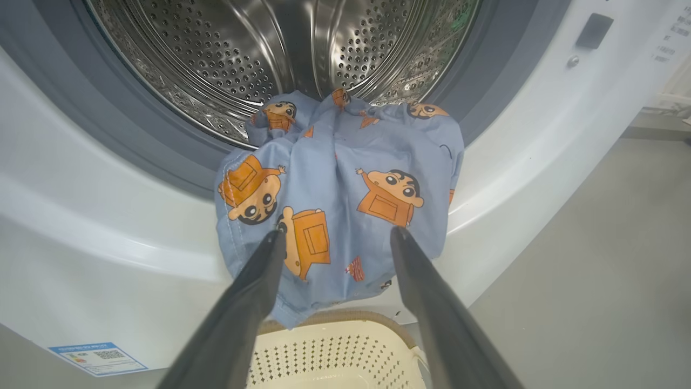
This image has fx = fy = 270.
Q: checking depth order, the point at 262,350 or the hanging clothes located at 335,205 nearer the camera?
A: The hanging clothes located at 335,205.
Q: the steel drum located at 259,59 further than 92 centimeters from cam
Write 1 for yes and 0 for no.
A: 0
